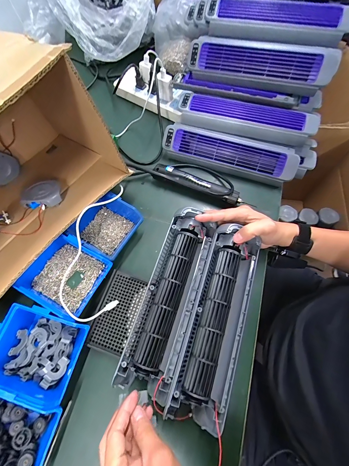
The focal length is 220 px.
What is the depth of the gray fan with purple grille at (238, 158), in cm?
51.3
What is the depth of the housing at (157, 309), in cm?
38.0
